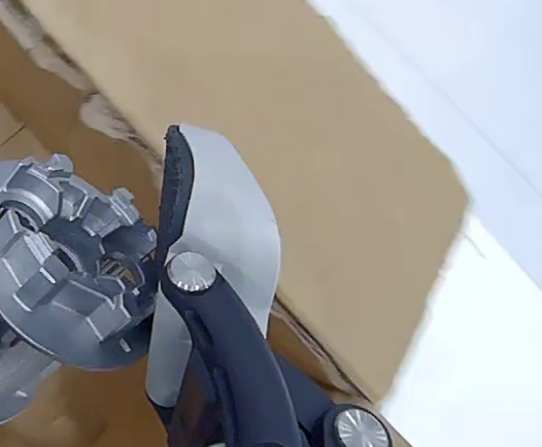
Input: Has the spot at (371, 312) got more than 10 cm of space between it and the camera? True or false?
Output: true
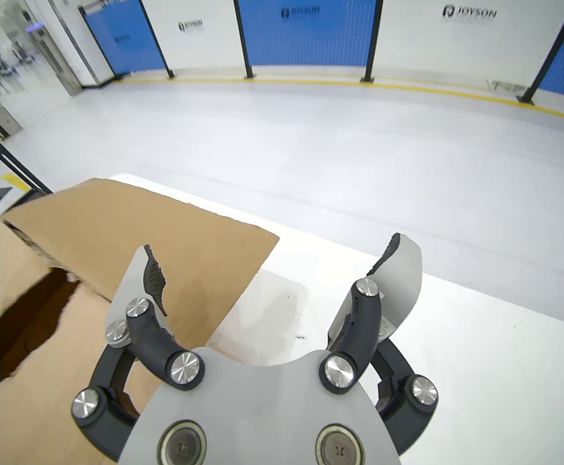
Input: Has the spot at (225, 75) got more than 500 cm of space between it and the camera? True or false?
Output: false
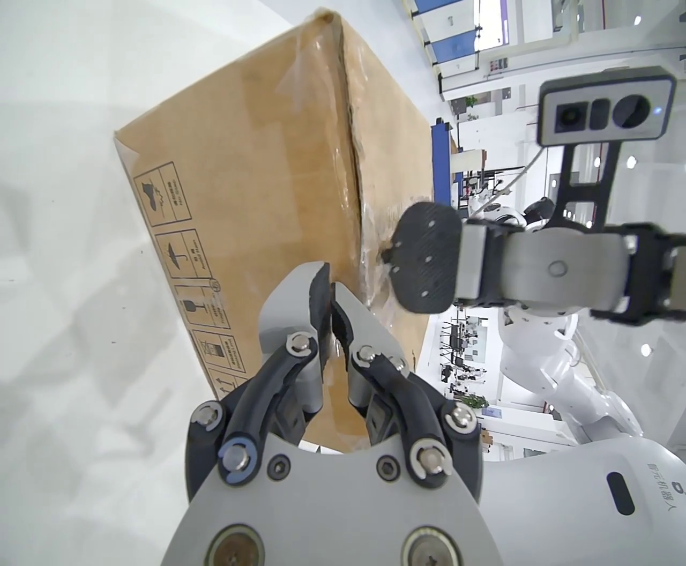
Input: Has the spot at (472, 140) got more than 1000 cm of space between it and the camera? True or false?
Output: false
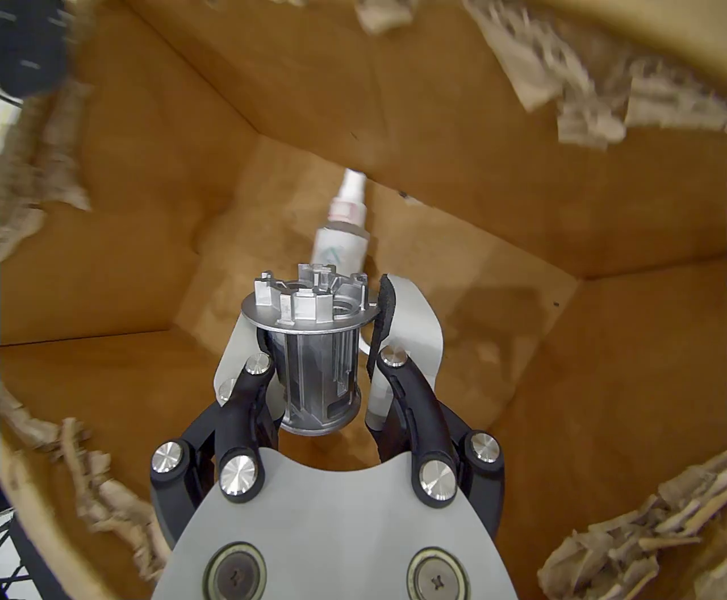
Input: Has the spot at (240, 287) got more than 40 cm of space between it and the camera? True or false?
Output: false
